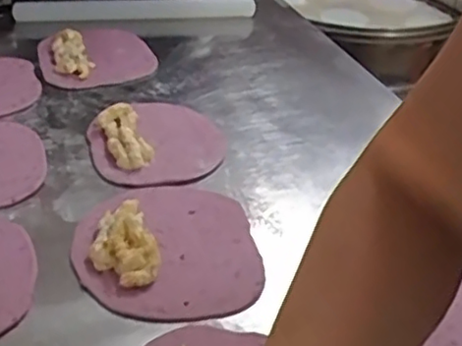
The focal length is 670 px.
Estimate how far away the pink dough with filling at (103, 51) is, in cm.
80.8
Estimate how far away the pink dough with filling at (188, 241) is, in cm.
52.7
